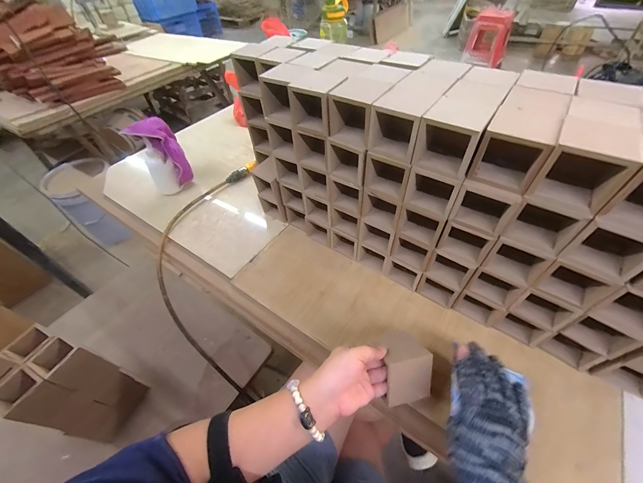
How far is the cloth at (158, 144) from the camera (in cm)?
66.6
